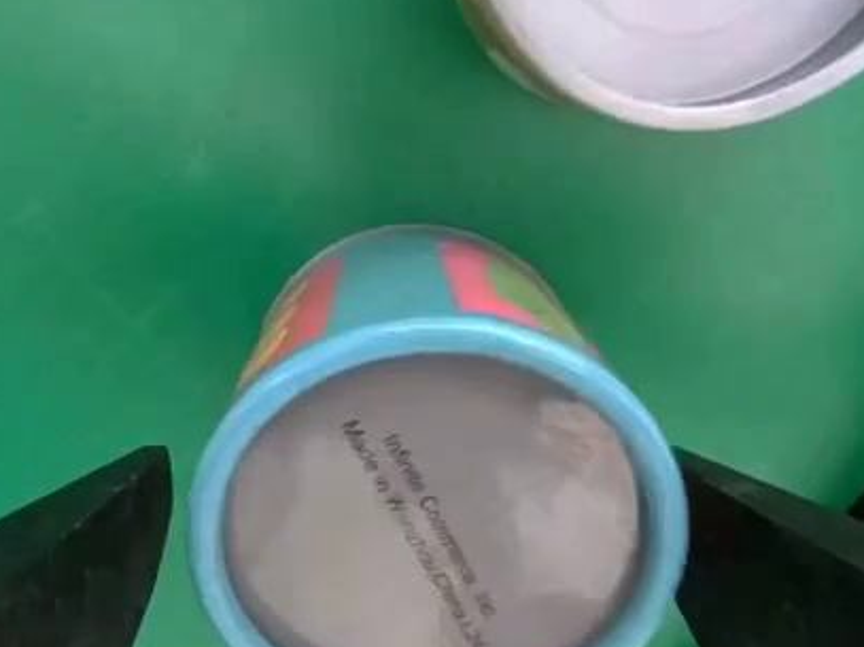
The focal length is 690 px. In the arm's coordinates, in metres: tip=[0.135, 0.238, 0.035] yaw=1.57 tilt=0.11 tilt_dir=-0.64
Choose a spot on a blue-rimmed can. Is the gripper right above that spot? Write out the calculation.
Blue-rimmed can: at (440, 516)
Where the gripper would land: (423, 481)
Error right in the picture ≈ 0.002 m
Error up in the picture ≈ 0.005 m (measured parallel to the ground, though from here the point appears below the landing spot)
Picture right, in the arm's axes = (cos(yaw), sin(yaw)) = (cos(1.57), sin(1.57)) = (0.001, 1.000)
Picture up, in the arm's axes = (-sin(yaw), cos(yaw)) = (-1.000, 0.001)
Move = error right * picture right + error up * picture up = 0.002 * (0.001, 1.000) + 0.005 * (-1.000, 0.001) = (-0.005, 0.002) m
New position = tip + move = (0.135, 0.238) + (-0.005, 0.002) = (0.130, 0.240) m
Distance to move = sqrt((-0.005)^2 + 0.002^2) = 0.005 m
Lined up (within 0.02 m)? 0.005 < 0.02, so yes
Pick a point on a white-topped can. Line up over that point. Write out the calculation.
White-topped can: at (701, 39)
Where the gripper would land: (423, 481)
Error right in the picture ≈ 0.036 m
Error up in the picture ≈ 0.064 m
Picture right, in the arm's axes = (cos(yaw), sin(yaw)) = (cos(1.57), sin(1.57)) = (0.001, 1.000)
Picture up, in the arm's axes = (-sin(yaw), cos(yaw)) = (-1.000, 0.001)
Move = error right * picture right + error up * picture up = 0.036 * (0.001, 1.000) + 0.064 * (-1.000, 0.001) = (-0.064, 0.036) m
New position = tip + move = (0.135, 0.238) + (-0.064, 0.036) = (0.071, 0.274) m
Distance to move = sqrt((-0.064)^2 + 0.036^2) = 0.073 m
Already lined up (within 0.02 m)? 0.073 >= 0.02, so no
